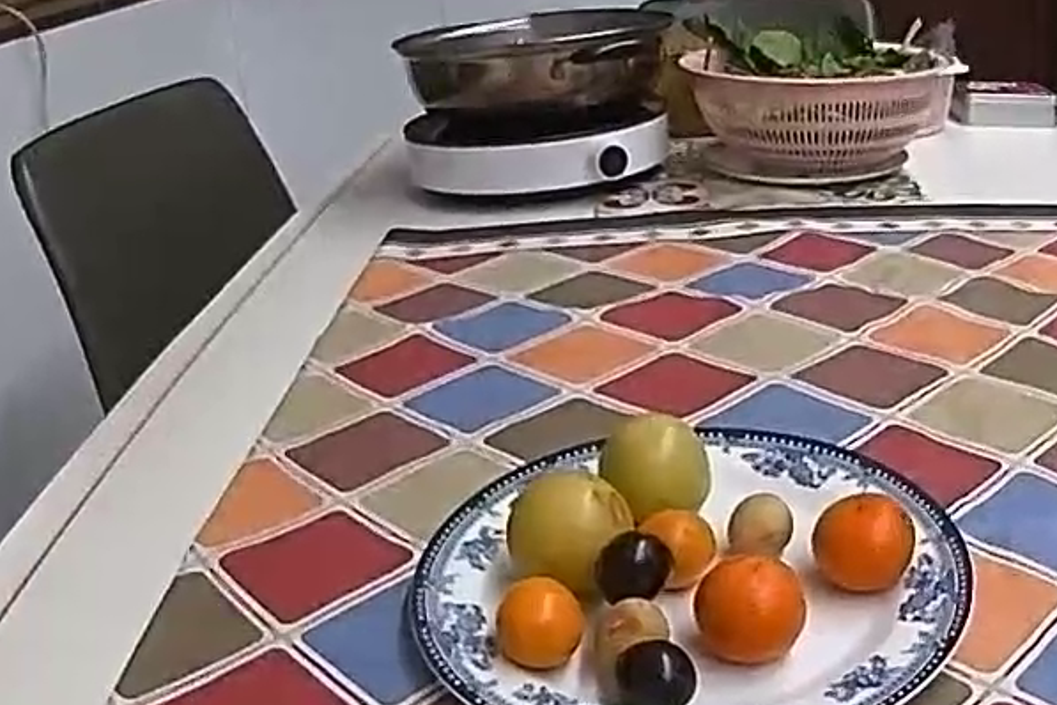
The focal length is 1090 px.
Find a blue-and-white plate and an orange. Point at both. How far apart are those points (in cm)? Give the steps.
Blue-and-white plate: at (857, 658), depth: about 37.3 cm
Orange: at (749, 610), depth: about 37.2 cm
Difference across the image: about 4.3 cm
Depth difference = 37.3 - 37.2 = 0.1 cm
Distance = sqrt(difference across the image^2 + depth difference^2) = sqrt(4.3^2 + 0.1^2) = 4.3 cm
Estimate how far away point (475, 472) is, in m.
0.525
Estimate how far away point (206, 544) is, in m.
0.484
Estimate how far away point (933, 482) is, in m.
0.484
